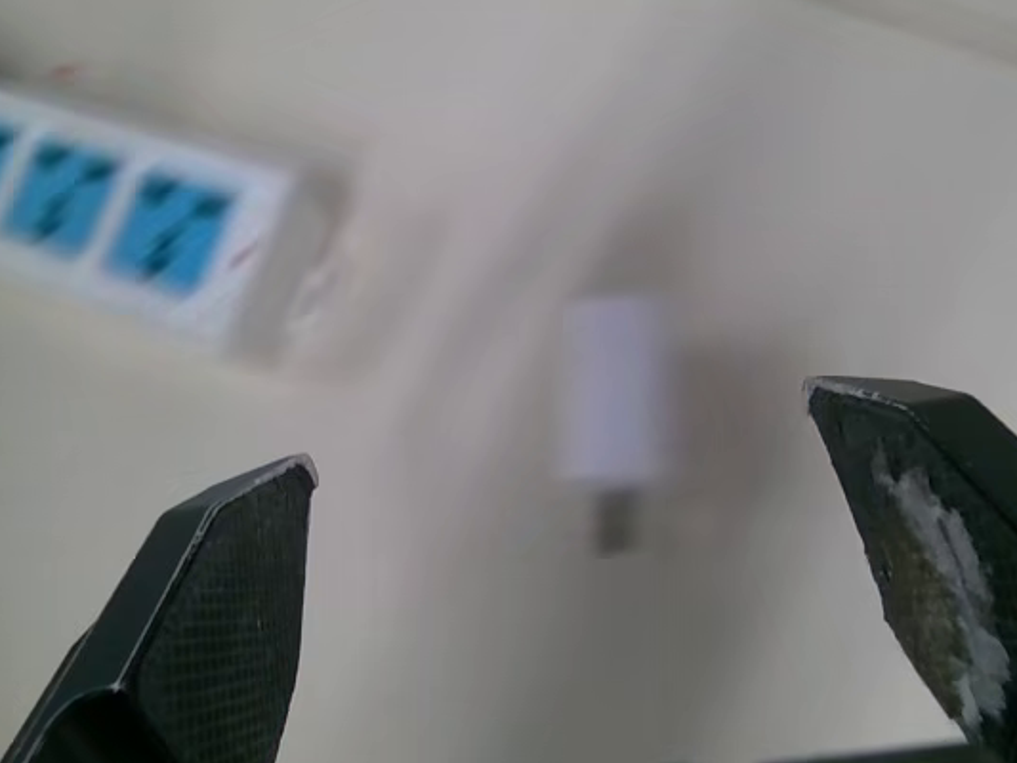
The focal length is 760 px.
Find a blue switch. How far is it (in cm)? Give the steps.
Pixel: (165, 248)
Edges: (152, 284), (189, 184)
Apparent size = √((189 - 152)² + (284 - 184)²) = 107 px
Actual size ≈ 2.9 cm
Distance from the camera = focal length · actual size / apparent size = 760 · 2.9 / 107 = 20.6 cm
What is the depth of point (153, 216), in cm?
19.9
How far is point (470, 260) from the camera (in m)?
0.212
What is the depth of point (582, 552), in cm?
18.4
